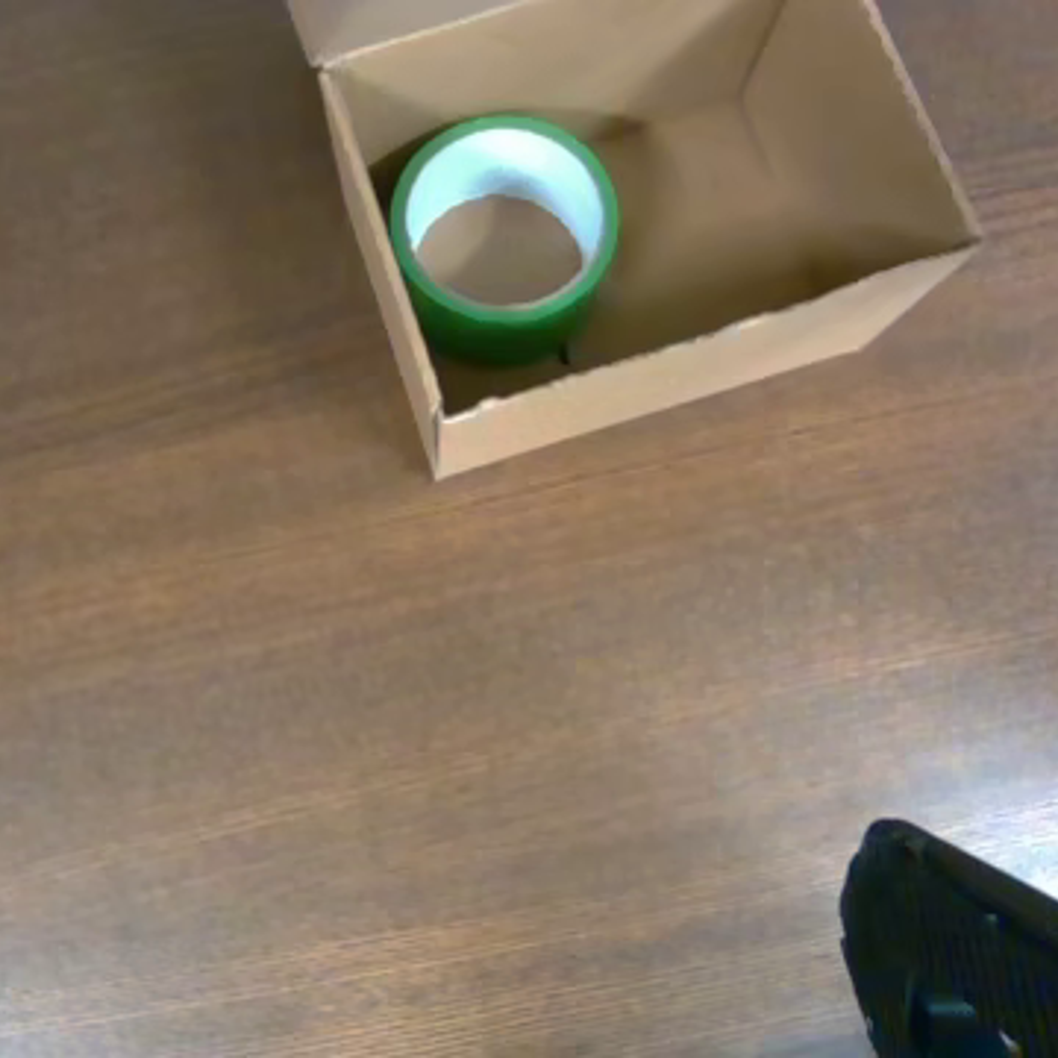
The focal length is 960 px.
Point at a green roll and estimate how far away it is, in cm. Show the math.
Location: (509, 157)
Edge pixels: (504, 116), (504, 362)
Apparent span = 362 - 116 = 246 px
Real span ≈ 9.7 cm
Distance from the camera = focal length * real span / apparent span = 960 * 9.7 / 246 = 37.9 cm
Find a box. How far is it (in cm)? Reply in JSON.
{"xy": [736, 101], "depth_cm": 43.8}
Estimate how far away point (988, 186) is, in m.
0.420
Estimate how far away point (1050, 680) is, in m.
0.381
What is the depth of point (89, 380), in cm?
43.2
